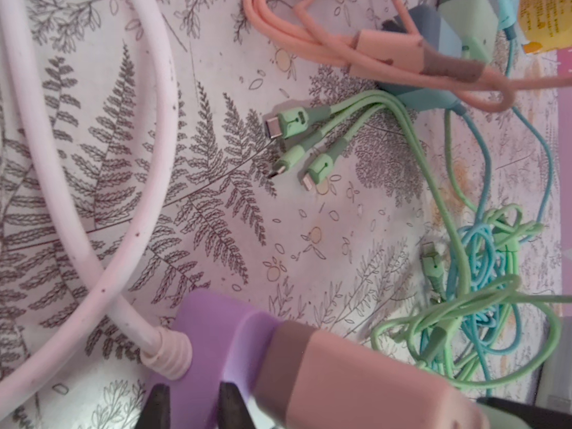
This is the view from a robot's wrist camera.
Q1. So how far is the point at (301, 310) from the purple power strip at (205, 334)? [meters] Just the number.
A1. 0.077

Q2. So how far is the point at (100, 315) from the pink charger at (356, 393)? [meters] Just the number.
A2. 0.070

Q3. So how far is the point at (321, 85) from the point at (105, 323)? [meters] Just the number.
A3. 0.146

